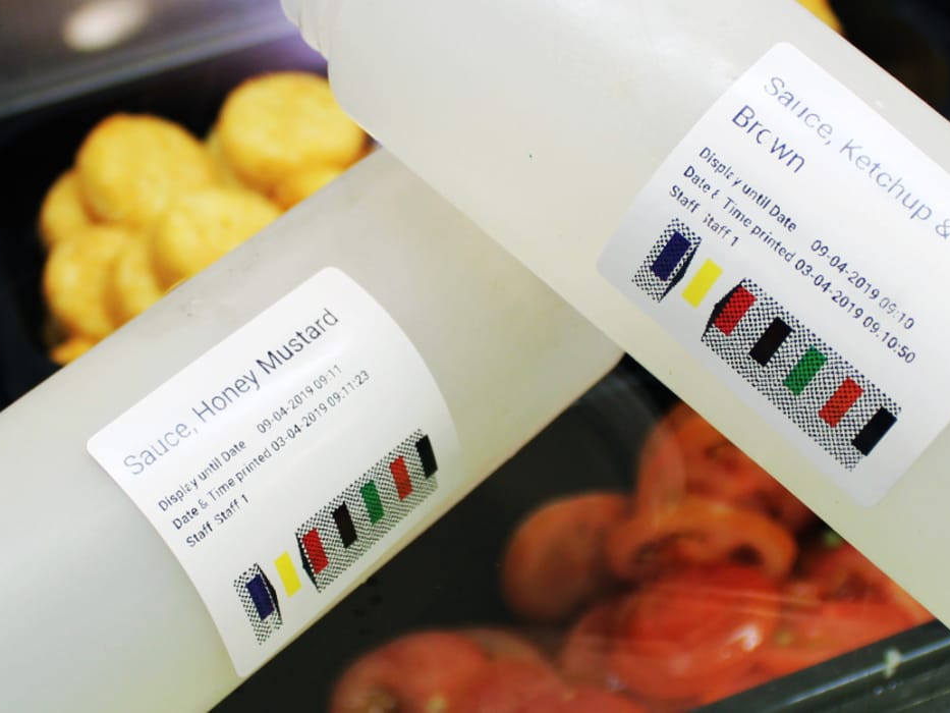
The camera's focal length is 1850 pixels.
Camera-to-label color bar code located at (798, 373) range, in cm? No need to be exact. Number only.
30
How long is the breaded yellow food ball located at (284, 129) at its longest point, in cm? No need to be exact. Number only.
4
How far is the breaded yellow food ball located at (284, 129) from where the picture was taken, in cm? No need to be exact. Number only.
47
